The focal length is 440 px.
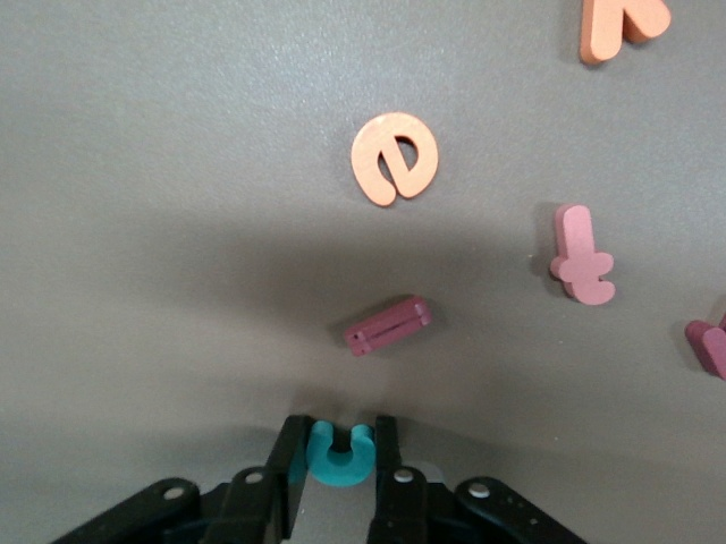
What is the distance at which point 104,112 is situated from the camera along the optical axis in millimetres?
131

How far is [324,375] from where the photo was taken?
0.503 ft

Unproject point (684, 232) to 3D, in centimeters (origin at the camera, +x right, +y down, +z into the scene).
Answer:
(10.5, -1.5, 14.4)

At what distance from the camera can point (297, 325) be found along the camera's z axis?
0.488ft

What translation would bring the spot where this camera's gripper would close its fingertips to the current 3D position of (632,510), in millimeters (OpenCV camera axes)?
(114, 29, 6)

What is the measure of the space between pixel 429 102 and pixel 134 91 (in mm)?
89

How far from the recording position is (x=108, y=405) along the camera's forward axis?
15.4cm

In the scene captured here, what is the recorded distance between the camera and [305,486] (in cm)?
16.3

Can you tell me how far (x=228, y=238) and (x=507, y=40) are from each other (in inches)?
4.12

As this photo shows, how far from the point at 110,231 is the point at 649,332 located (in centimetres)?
18.4

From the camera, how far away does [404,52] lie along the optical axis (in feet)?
0.425

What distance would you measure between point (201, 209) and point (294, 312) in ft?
0.146

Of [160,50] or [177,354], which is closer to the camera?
[160,50]

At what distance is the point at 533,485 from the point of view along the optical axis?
16.6 centimetres

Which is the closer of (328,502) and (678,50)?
(678,50)

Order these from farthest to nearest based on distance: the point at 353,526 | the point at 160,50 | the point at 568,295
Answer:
the point at 353,526 → the point at 568,295 → the point at 160,50

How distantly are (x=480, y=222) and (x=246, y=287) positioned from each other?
79mm

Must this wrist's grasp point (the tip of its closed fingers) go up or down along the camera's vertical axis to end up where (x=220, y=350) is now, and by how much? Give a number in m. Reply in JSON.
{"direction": "up", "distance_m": 0.037}

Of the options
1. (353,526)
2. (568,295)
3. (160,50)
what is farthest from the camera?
(353,526)

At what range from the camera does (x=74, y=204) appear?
13.8cm

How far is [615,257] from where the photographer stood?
14.6cm

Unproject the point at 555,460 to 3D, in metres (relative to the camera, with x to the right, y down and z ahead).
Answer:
(0.071, 0.069, 0.164)

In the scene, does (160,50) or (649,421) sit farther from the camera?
(649,421)

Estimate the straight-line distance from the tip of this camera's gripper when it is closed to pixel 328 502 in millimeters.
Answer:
24

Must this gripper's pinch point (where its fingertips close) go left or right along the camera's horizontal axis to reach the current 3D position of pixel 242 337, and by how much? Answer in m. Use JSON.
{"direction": "left", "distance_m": 0.032}

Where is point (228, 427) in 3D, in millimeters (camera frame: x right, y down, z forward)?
(-50, 54, 157)

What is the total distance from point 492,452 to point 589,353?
0.050 m
